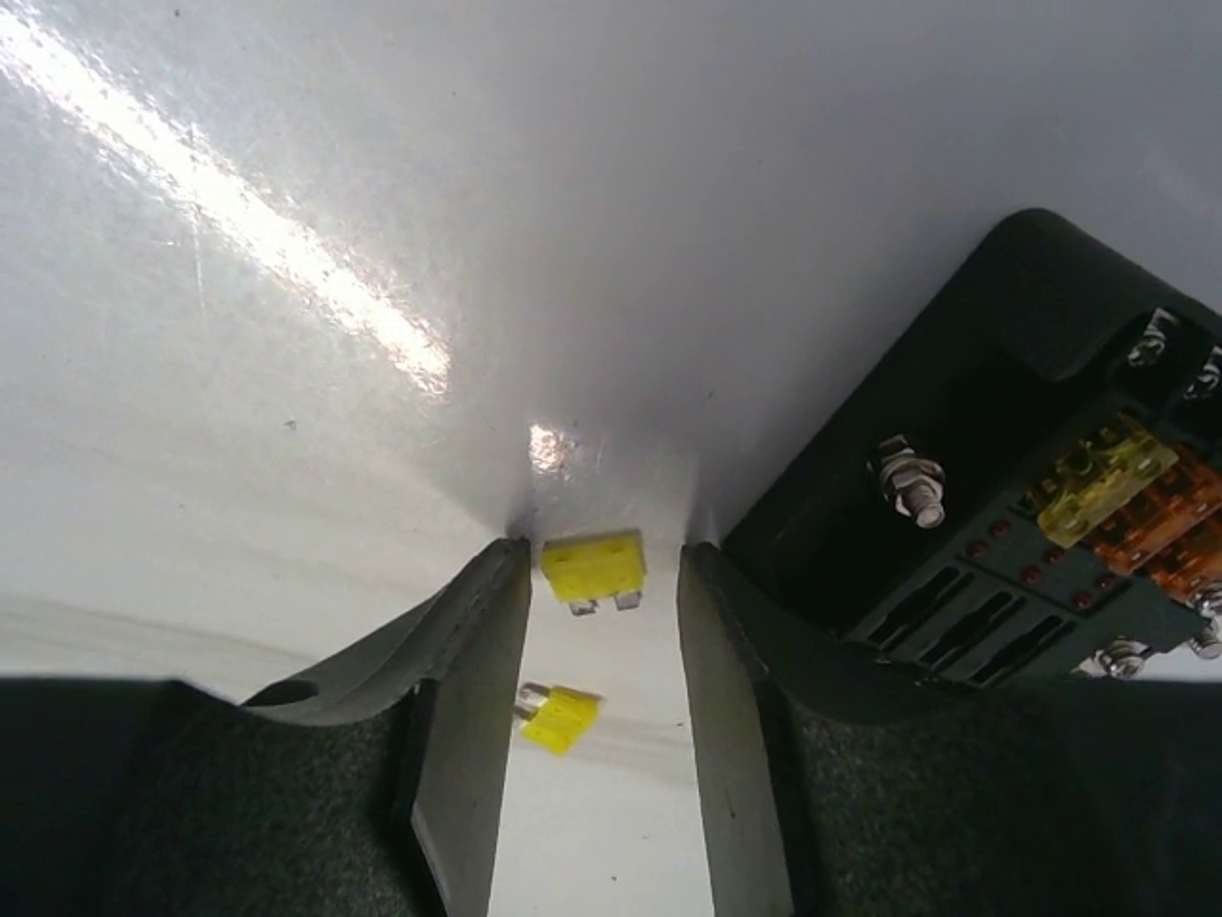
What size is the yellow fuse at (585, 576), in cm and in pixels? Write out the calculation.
Real span ≈ 1.9 cm
Edge pixels: (548, 581), (643, 569)
Span in the image = √((643 - 548)² + (581 - 569)²) = 96 px
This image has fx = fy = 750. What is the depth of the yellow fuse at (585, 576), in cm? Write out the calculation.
Depth = focal length · real span / span in the image = 750 · 1.9 / 96 = 14.8 cm
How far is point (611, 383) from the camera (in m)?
0.127
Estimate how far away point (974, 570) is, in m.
0.120
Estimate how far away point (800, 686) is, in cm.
7.6
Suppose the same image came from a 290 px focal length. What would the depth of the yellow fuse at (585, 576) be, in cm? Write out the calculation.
Depth = focal length · real span / span in the image = 290 · 1.9 / 96 = 5.7 cm
